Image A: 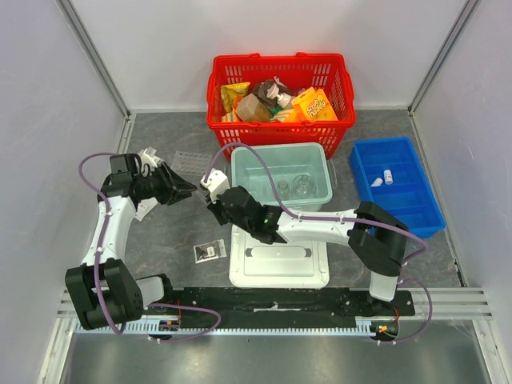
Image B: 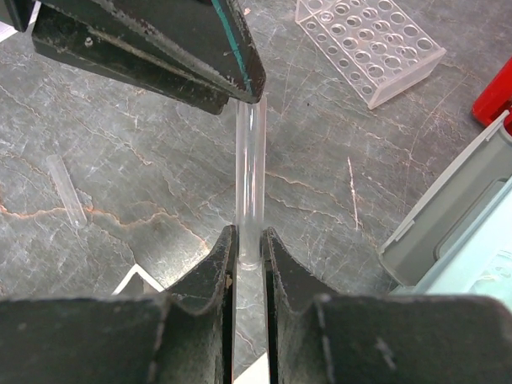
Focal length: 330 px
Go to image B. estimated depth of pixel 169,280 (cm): 28
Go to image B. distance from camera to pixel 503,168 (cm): 16
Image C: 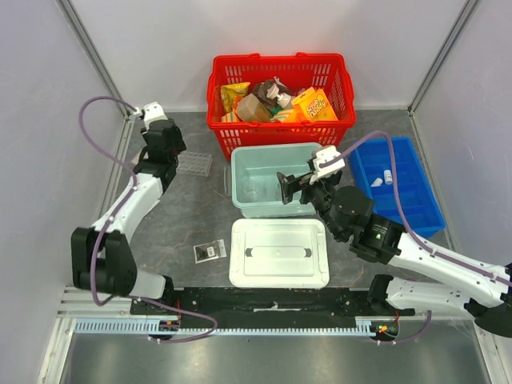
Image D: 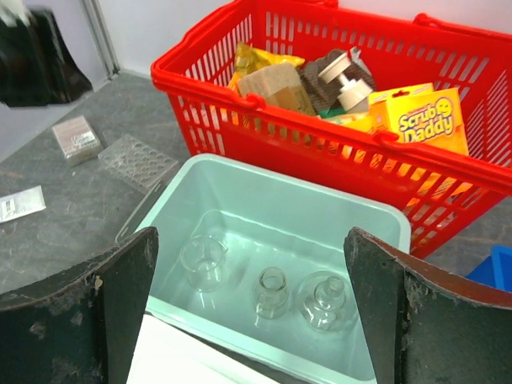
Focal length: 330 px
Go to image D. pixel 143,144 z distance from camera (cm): 62
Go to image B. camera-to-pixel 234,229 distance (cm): 15
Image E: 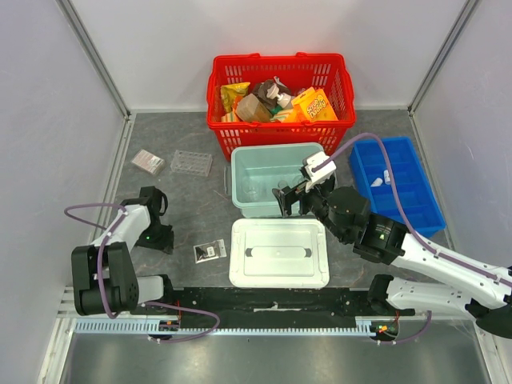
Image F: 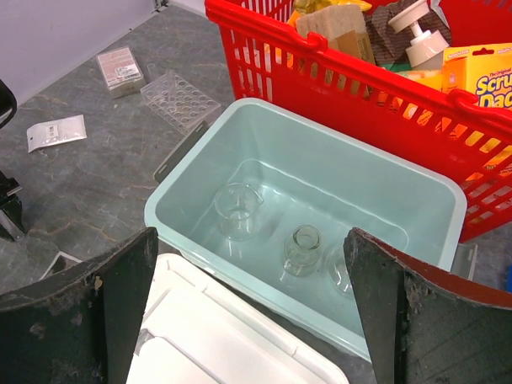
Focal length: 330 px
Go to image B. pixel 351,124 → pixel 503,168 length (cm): 17
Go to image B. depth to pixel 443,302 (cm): 3
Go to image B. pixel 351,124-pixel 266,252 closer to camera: pixel 266,252
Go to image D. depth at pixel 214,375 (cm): 40
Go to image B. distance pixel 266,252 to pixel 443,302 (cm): 8
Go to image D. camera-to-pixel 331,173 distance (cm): 42
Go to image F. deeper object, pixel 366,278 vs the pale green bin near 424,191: pale green bin near 424,191
